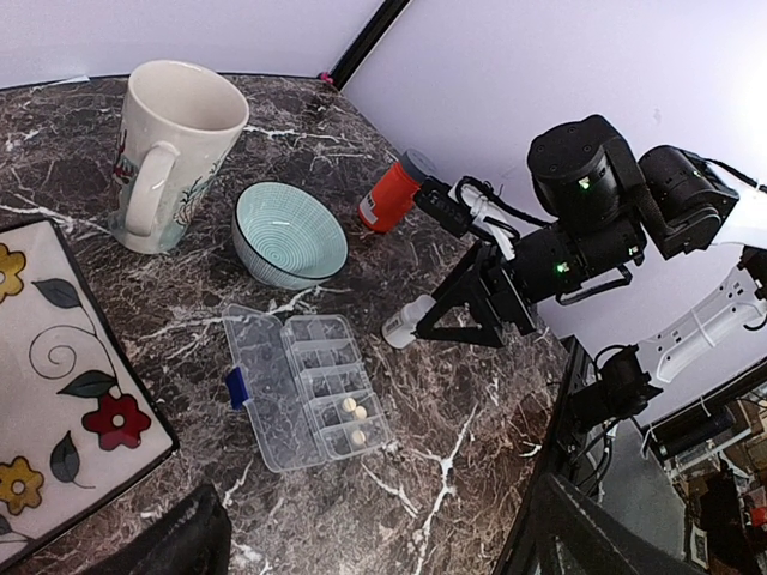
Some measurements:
Prompt: If the mug seen at (185, 114) and the orange bottle seen at (387, 203) were slid sideways until both sat on one line of sight from the camera, which would be hidden behind the other, the mug seen at (185, 114) or the orange bottle seen at (387, 203)?
Response: the orange bottle

Prompt: One person says the orange bottle seen at (387, 203) is left of the mug seen at (185, 114) in the camera view; another says right. Which word did the mistaken person use: right or left?
Response: left

Prompt: Is it correct to say that the orange bottle seen at (387, 203) sits farther from the camera than the mug seen at (185, 114)?
Response: yes

Prompt: To pass between the mug seen at (185, 114) and the orange bottle seen at (387, 203) without going around either, which side of the orange bottle seen at (387, 203) should the fingers skim past, right or left?
Response: left

Prompt: After giving the photo a quarter turn to the left, is the gripper above or below the grey cap seen at (416, 164)?
Response: below

